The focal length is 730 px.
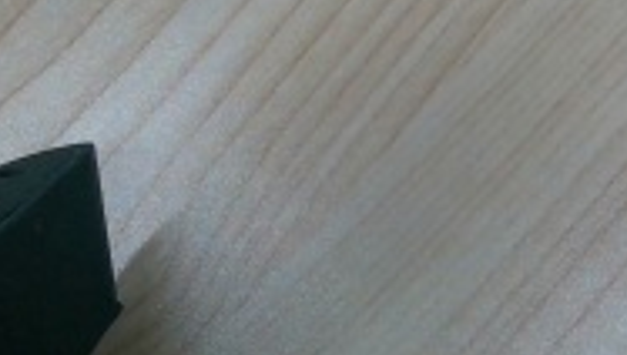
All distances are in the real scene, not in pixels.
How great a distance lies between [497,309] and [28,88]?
0.078m

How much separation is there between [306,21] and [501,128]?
0.117 ft

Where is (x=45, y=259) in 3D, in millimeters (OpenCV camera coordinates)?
(-28, 9, 79)

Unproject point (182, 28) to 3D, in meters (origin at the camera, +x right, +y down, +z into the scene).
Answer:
(-0.021, -0.024, 0.119)

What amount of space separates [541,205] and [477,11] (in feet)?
0.114

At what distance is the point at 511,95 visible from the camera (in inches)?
4.29

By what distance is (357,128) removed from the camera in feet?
0.357

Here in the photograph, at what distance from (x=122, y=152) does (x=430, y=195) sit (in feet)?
0.150

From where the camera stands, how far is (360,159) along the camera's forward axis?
0.107m

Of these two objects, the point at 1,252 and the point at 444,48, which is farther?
the point at 444,48

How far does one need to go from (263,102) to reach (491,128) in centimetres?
3.5

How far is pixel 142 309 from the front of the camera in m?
0.100

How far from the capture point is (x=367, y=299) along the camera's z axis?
98 millimetres

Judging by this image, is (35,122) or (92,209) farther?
(35,122)

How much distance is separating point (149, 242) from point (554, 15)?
0.072 meters

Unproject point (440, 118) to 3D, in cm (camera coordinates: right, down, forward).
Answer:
(1.9, -0.9, 10.8)

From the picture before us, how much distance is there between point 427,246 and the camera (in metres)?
0.101

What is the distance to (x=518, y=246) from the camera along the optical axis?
99 millimetres

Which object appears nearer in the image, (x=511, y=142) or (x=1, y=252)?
(x=1, y=252)

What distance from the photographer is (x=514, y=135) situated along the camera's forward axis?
4.18 inches

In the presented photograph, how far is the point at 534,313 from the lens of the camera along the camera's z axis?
0.313 ft
